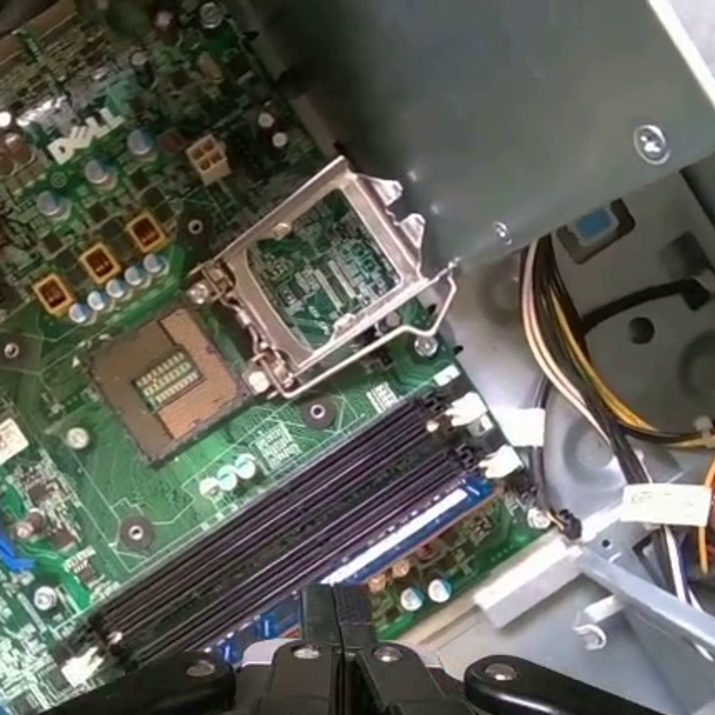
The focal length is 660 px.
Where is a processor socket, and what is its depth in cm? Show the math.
Position in the image: (170, 374)
Endpoints: (132, 331), (201, 432)
Span in pixels = sqrt((201 - 132)**2 + (432 - 331)**2) = 122 px
True span ~ 4.1 cm
Depth = focal length * true span / span in pixels = 660 * 4.1 / 122 = 22.2 cm
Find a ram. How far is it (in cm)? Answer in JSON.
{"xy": [419, 522], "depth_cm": 20.5}
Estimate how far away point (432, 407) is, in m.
0.212
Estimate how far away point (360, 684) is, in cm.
11.3
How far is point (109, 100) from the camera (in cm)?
21.9
